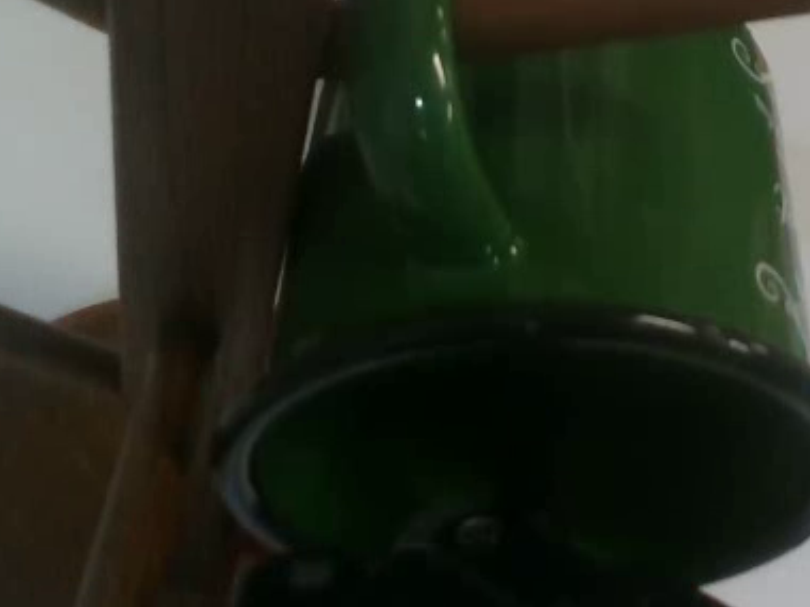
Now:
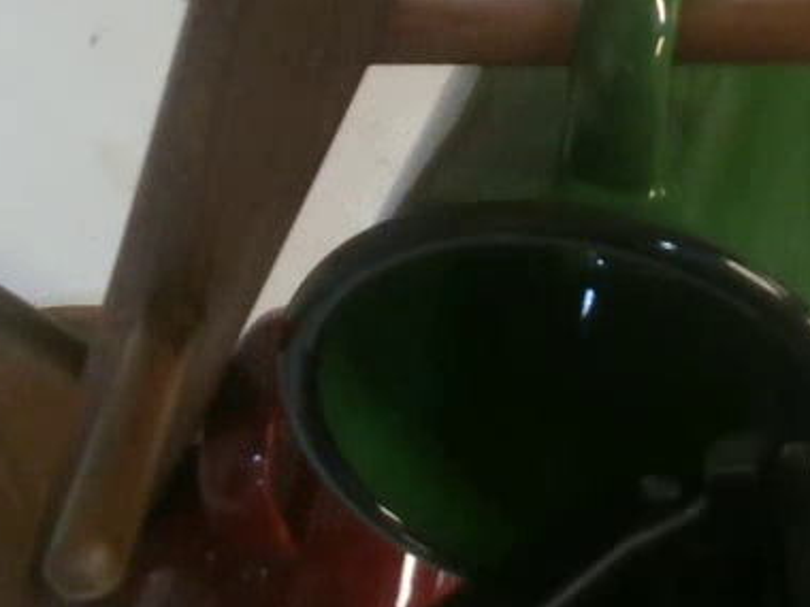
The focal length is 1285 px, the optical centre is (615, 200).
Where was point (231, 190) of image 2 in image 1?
[206, 222]
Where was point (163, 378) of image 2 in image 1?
[181, 410]
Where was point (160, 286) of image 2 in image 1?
[164, 317]
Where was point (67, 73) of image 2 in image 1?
[97, 58]
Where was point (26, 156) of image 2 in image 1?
[69, 149]
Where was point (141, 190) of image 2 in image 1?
[119, 229]
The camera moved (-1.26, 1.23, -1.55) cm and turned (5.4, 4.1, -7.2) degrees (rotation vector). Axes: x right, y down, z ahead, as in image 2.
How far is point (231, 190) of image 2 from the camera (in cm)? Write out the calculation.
In image 1: (206, 222)
Lens distortion: small
Without the rotation = (206, 222) rotated by (-5.4, -4.1, 7.2) degrees = (93, 287)
Disparity in x = 93 - 231 = -138 px
Pixels from centre = 93 - 615 = -522 px
Depth = (focal length * move right - pixels from centre * move ahead) / disparity = (1285 * (-1.26) - (-522) * (-1.55)) / (-138) = (-1619.1 - 809.1) / (-138) = -2428.2 / (-138) = 17.6 cm
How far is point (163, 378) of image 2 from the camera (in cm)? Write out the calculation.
In image 1: (181, 410)
Lens distortion: small
Without the rotation = (181, 410) rotated by (-5.4, -4.1, 7.2) degrees = (35, 479)
Disparity in x = 35 - 163 = -128 px
Pixels from centre = 35 - 615 = -580 px
Depth = (focal length * move right - pixels from centre * move ahead) / disparity = (1285 * (-1.26) - (-580) * (-1.55)) / (-128) = (-1619.1 - 899) / (-128) = -2518.1 / (-128) = 19.7 cm
